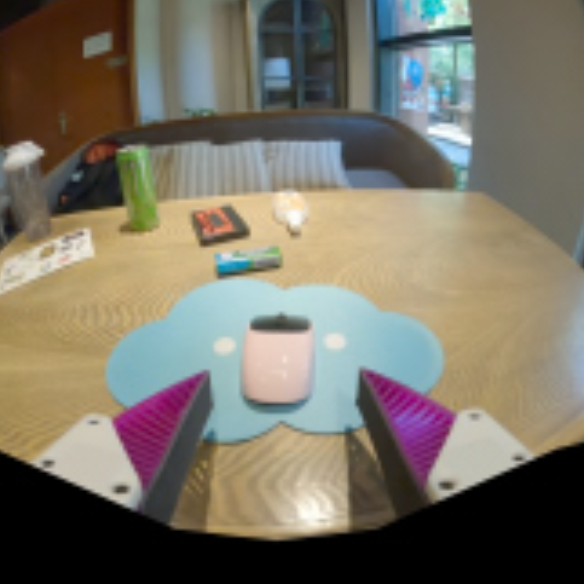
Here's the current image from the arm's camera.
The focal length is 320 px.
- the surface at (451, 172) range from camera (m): 1.06
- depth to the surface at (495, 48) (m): 0.76
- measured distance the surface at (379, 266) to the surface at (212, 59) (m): 2.88
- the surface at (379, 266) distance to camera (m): 0.41
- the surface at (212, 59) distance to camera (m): 2.25
